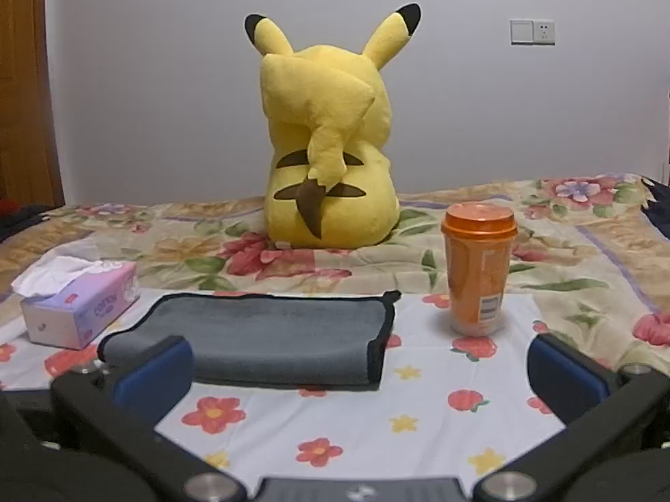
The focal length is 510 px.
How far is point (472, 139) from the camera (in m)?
1.87
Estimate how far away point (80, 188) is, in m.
2.02
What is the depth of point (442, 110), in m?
1.85
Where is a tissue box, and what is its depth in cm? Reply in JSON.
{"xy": [69, 319], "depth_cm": 51.2}
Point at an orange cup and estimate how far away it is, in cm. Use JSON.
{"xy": [480, 232], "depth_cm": 51.3}
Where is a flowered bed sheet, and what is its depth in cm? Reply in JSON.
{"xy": [625, 294], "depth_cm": 64.7}
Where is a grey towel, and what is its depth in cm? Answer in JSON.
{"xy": [248, 340], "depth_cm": 53.4}
